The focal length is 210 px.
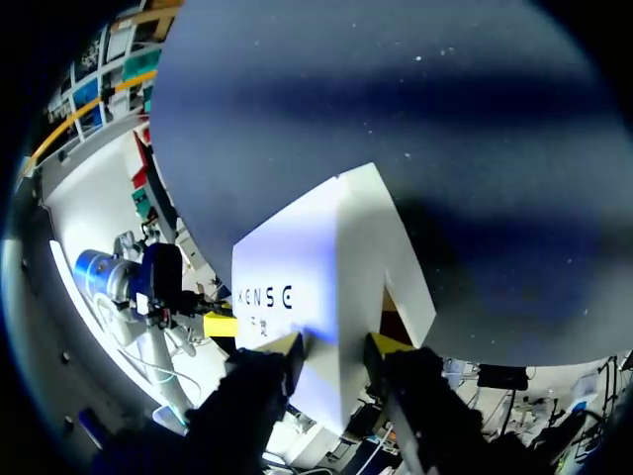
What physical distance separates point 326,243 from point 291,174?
108 mm

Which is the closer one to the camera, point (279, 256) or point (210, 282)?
point (279, 256)

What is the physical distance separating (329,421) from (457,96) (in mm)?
190

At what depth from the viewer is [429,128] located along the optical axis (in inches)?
3.63

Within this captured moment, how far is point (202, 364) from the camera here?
7.734 feet

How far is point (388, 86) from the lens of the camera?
0.089m

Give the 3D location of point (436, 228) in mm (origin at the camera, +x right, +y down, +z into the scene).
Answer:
(72, -17, 127)

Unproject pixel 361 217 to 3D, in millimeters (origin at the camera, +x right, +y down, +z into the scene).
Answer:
(16, -18, 105)

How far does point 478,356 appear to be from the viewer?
164 mm

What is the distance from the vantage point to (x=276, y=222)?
14.3cm

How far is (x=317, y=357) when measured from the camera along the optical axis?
0.097 metres

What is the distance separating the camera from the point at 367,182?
111mm

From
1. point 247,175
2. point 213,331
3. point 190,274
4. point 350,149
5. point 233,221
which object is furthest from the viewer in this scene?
point 190,274

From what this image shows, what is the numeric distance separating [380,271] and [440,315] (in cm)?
10.6

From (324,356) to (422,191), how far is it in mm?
112

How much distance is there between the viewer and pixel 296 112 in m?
0.134

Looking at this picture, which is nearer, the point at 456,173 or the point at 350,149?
the point at 456,173

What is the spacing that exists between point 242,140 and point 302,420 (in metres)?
3.708

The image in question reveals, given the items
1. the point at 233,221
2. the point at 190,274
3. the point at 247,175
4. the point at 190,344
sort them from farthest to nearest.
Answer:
the point at 190,274, the point at 190,344, the point at 233,221, the point at 247,175

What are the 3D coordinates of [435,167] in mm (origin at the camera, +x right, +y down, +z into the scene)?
(62, -51, 105)

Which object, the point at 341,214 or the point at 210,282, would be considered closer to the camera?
the point at 341,214

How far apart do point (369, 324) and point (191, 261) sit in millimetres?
2850

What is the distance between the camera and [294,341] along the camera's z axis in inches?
3.56
